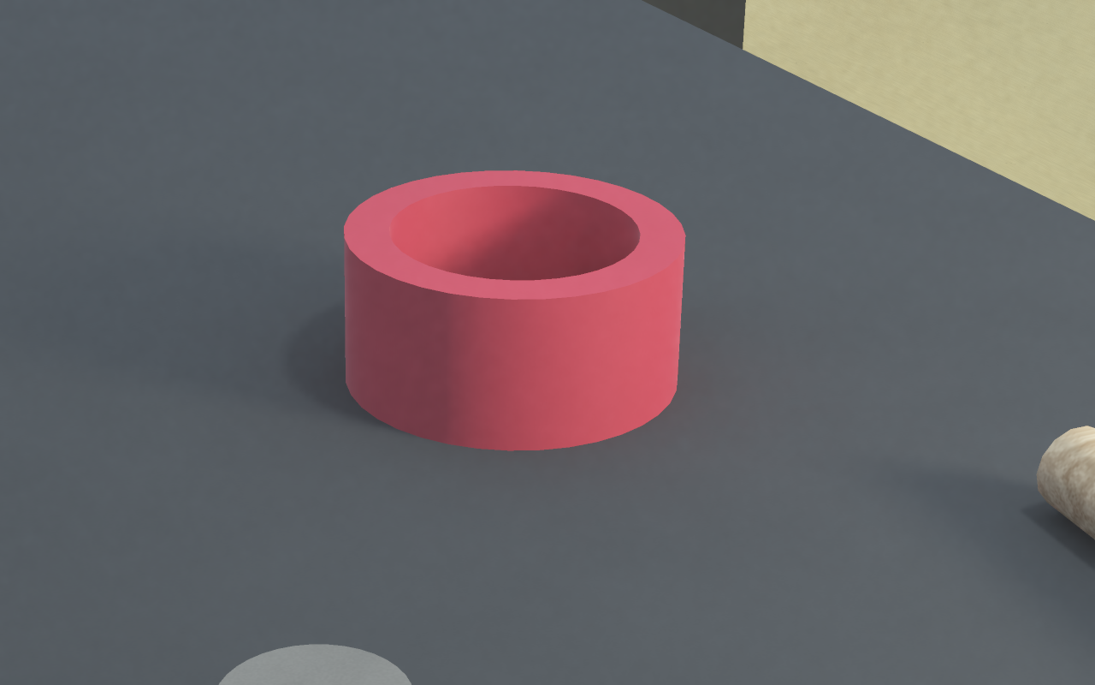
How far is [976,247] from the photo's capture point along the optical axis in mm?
828

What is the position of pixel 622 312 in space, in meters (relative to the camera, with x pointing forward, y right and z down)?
(0.670, 0.022, -0.009)

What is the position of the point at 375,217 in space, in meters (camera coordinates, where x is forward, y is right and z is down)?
(0.709, -0.053, -0.038)

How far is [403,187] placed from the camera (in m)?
0.733

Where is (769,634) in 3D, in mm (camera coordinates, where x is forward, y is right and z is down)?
(589, 56, 74)

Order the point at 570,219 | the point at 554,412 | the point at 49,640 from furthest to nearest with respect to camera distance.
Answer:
the point at 570,219 > the point at 554,412 > the point at 49,640

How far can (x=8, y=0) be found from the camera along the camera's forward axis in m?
1.070

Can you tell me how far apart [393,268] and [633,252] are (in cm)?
7.2

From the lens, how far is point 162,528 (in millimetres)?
629

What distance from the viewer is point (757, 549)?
0.628 metres

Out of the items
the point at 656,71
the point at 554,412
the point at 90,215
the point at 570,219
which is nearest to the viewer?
the point at 554,412

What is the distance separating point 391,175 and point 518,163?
2.01 inches

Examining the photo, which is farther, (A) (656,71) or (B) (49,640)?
(A) (656,71)

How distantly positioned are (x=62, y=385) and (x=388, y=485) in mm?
119

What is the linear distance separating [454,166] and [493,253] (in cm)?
14.8

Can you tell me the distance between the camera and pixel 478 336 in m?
0.661

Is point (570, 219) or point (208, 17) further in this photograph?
point (208, 17)

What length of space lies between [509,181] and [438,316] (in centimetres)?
9.1

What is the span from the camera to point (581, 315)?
66.2 cm

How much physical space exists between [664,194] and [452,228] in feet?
0.494

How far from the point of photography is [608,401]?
2.228 feet

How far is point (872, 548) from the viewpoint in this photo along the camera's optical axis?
630mm
